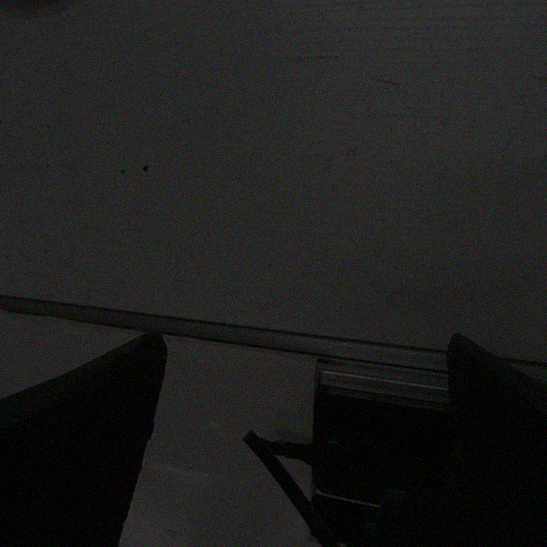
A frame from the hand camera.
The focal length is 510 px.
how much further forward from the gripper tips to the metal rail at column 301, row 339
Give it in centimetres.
9.0
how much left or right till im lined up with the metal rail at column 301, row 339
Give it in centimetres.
0.9 left
